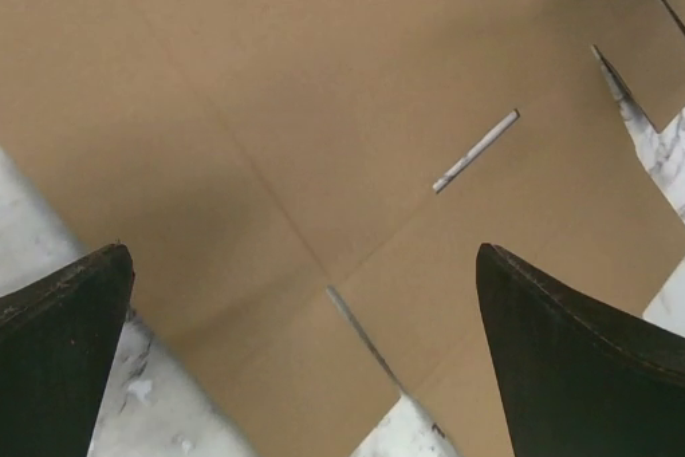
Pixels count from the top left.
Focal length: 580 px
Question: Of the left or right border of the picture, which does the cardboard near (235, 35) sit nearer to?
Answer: left

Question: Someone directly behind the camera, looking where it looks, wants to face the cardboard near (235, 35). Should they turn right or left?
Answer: left

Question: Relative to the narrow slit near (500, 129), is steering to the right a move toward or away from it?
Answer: toward

